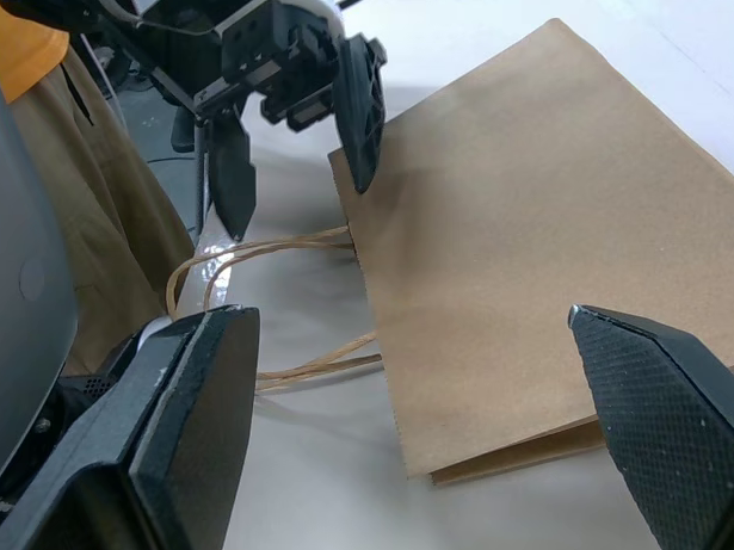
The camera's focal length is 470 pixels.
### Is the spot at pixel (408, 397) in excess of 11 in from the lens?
No.

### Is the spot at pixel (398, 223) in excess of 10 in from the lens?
No.

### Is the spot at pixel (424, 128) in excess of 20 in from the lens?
No.

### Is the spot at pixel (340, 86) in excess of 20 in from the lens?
No.

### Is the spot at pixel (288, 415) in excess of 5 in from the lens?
Yes.

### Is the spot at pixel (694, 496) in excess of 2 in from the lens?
Yes.

